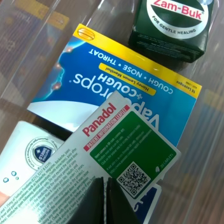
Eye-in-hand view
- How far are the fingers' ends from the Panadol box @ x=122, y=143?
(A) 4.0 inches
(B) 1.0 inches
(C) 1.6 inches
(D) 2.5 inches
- B
